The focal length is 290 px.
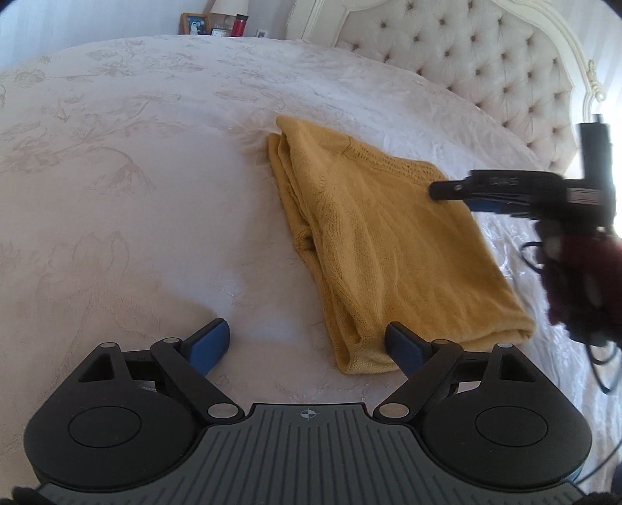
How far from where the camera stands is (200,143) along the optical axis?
0.23 m

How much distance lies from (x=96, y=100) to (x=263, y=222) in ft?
0.88

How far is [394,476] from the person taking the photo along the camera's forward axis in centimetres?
4.2

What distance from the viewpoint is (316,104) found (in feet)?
1.31

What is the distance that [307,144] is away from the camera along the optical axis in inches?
8.71

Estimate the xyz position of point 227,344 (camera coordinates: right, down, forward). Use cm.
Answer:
(-3.6, 3.8, 12.5)

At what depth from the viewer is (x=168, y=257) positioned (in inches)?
5.63

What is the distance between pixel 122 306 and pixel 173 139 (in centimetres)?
16.3

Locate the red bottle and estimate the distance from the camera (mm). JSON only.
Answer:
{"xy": [241, 25], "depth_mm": 969}

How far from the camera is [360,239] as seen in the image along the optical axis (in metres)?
0.18

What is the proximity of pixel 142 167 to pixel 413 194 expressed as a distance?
8.47 inches

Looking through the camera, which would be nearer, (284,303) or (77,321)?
(77,321)

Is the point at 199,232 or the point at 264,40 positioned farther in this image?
the point at 264,40

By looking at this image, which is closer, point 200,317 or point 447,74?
point 200,317

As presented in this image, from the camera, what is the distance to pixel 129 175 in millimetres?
171

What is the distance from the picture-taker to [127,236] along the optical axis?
14.0 centimetres

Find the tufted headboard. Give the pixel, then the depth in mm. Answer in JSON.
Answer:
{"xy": [466, 58], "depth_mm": 891}

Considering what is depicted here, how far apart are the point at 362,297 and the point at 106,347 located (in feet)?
0.40

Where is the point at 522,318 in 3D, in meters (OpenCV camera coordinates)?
(0.155, 0.042, 0.165)
